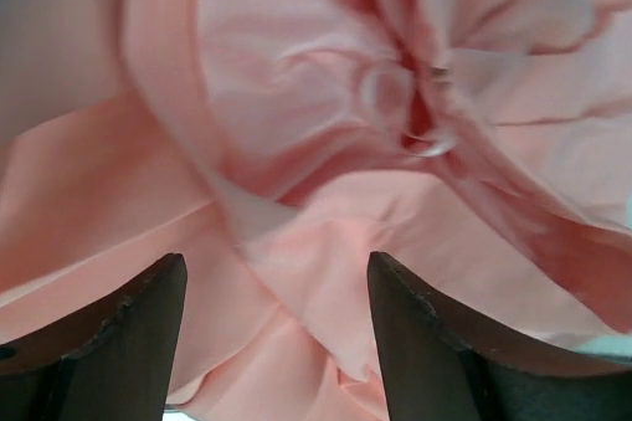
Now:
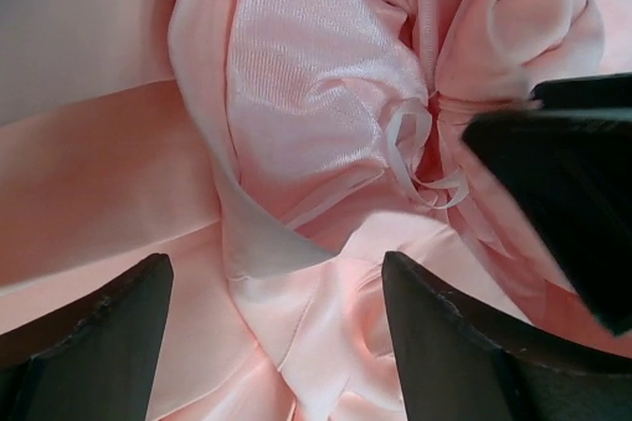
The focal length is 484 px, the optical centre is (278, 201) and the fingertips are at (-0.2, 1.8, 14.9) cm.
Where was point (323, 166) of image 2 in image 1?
[302, 136]
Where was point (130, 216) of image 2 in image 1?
[140, 205]
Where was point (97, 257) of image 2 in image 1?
[120, 241]
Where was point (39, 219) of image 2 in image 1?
[70, 219]
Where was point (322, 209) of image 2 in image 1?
[304, 175]
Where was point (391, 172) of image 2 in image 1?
[373, 130]
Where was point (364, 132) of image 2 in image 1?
[336, 99]
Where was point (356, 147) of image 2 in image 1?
[331, 113]
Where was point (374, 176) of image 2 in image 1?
[354, 137]
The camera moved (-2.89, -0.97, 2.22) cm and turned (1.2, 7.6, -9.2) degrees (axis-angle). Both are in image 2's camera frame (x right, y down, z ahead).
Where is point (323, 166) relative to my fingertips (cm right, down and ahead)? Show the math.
In image 1: (302, 136)
Lens distortion: small
With the camera's turn undone = (302, 136) rotated by (-1.2, -7.6, 9.2) degrees = (247, 146)
Parallax in x = 247 - 323 = -76 px
Pixels from centre = 247 - 278 = -31 px
Depth = (focal length × move right - pixels from centre × move ahead) / parallax = (484 × (-2.89) - (-31) × 2.22) / (-76) = (-1398.76 - (-68.82)) / (-76) = -1329.94 / (-76) = 17.5 cm
Right of the camera = (x - centre x) × depth / focal length = (323 - 278) × 17.5 / 484 = 1.6 cm
Down from the camera = (y - centre y) × depth / focal length = (166 - 201) × 17.5 / 484 = -1.3 cm
From the fingertips = (right, down, depth) - fingertips = (1.6, -1.3, 17.5) - (-0.2, 1.8, 14.9) = (1.8, -3.1, 2.6) cm
Between the fingers? no
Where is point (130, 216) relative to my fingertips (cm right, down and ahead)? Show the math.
In image 1: (140, 205)
Lens distortion: small
With the camera's turn undone = (140, 205) rotated by (-1.2, -7.6, 9.2) degrees = (68, 187)
Parallax in x = 68 - 130 = -62 px
Pixels from centre = 68 - 278 = -210 px
Depth = (focal length × move right - pixels from centre × move ahead) / parallax = (484 × (-2.89) - (-210) × 2.22) / (-62) = (-1398.76 - (-466.2)) / (-62) = -932.56 / (-62) = 15.0 cm
Right of the camera = (x - centre x) × depth / focal length = (130 - 278) × 15.0 / 484 = -4.6 cm
Down from the camera = (y - centre y) × depth / focal length = (216 - 201) × 15.0 / 484 = 0.5 cm
From the fingertips = (right, down, depth) - fingertips = (-4.6, 0.5, 15.0) - (-0.2, 1.8, 14.9) = (-4.4, -1.3, 0.1) cm
Between the fingers? maybe
